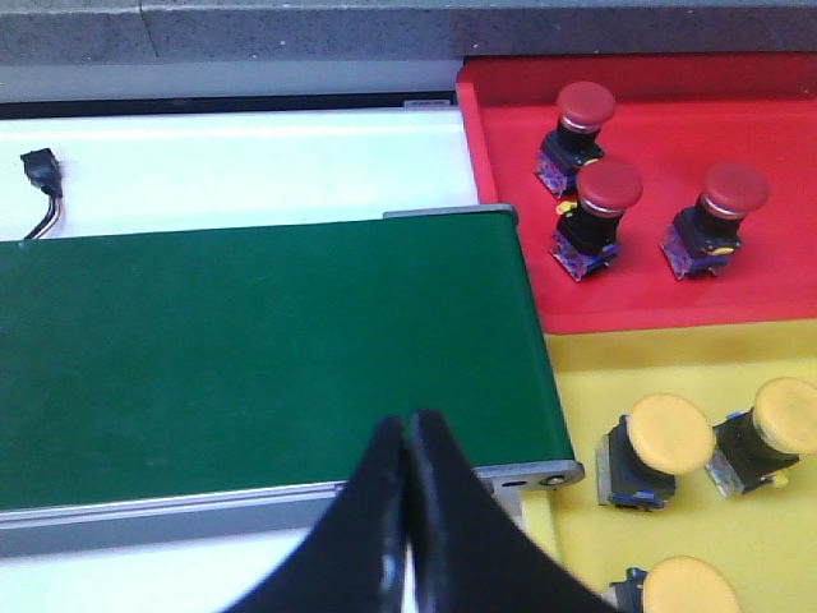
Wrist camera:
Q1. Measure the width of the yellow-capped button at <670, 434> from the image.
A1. 0.037 metres.

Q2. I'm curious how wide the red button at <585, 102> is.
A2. 0.036 metres.

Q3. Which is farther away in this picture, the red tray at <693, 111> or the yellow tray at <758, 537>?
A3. The red tray.

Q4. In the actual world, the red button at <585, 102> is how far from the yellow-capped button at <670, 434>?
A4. 0.224 metres.

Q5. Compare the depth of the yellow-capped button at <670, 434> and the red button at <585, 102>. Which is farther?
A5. The red button.

